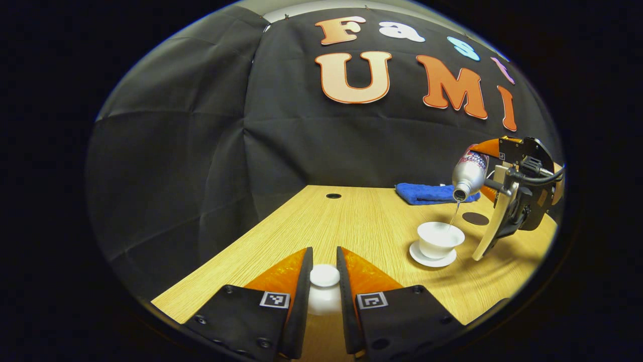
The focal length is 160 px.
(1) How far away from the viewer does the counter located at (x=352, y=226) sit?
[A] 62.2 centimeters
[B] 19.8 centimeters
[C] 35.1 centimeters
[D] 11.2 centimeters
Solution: [C] 35.1 centimeters
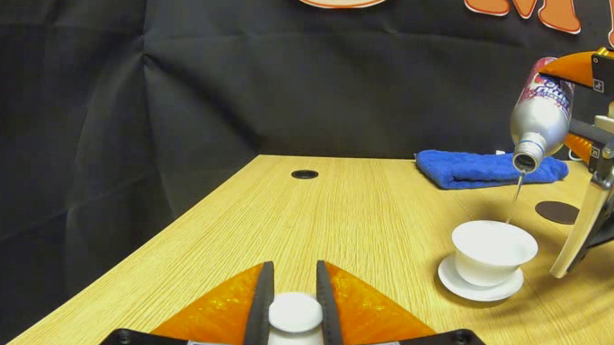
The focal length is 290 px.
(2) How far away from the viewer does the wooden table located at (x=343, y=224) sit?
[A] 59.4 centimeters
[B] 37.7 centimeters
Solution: [B] 37.7 centimeters
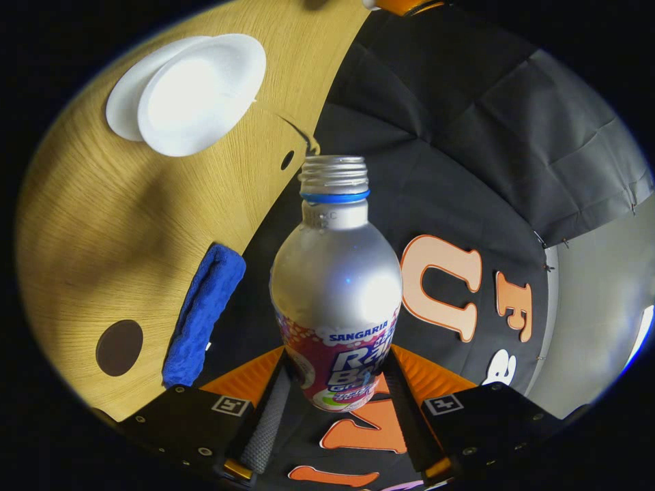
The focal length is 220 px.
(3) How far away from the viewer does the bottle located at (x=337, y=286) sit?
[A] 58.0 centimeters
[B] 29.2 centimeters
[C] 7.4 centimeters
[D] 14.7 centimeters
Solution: [C] 7.4 centimeters
